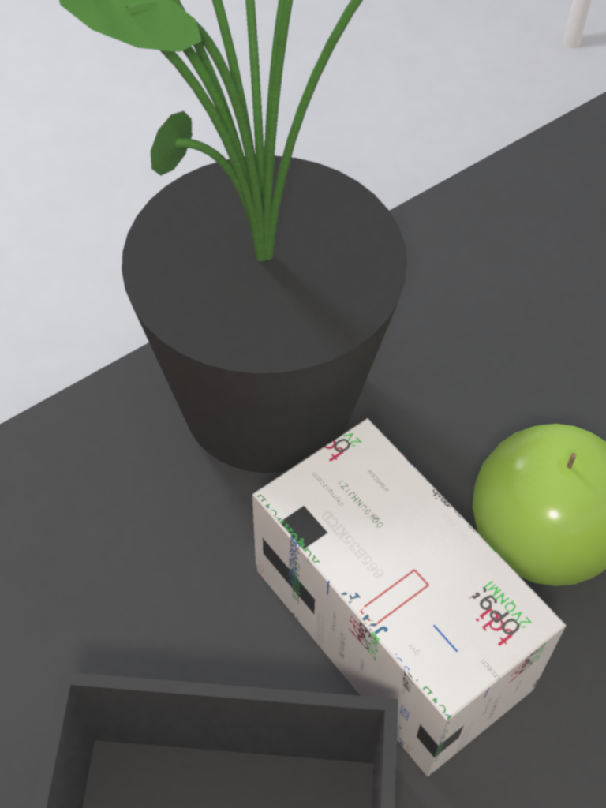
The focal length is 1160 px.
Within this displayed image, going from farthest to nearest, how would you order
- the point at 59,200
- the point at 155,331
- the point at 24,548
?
the point at 59,200, the point at 24,548, the point at 155,331

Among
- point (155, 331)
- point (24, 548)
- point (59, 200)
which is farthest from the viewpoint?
point (59, 200)

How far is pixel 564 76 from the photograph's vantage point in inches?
72.80

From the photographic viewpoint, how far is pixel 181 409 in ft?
1.982

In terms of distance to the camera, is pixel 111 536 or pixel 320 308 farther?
pixel 111 536

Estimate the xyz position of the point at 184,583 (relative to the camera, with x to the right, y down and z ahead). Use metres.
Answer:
(-0.060, 0.090, 0.585)

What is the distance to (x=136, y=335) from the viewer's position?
1.553m

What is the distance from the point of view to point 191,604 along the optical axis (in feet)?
1.901

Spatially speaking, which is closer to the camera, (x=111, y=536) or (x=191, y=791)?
(x=191, y=791)

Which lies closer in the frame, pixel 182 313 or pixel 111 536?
pixel 182 313

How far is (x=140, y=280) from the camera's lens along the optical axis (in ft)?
1.766

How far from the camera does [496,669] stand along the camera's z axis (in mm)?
479

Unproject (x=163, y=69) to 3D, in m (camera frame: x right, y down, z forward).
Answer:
(-0.221, -0.532, 1.847)

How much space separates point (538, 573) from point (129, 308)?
1.106 meters

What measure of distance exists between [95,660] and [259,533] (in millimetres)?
102

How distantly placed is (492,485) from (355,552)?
85 millimetres

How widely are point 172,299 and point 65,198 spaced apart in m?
1.218

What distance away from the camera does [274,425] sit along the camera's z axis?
1.850 feet

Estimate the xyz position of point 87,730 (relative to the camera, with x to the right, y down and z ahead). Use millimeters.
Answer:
(-96, 146, 519)

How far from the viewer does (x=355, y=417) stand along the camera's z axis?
642mm

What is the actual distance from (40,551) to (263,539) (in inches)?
4.90

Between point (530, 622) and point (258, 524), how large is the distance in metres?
0.133

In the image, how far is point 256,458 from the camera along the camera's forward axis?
1.978 feet
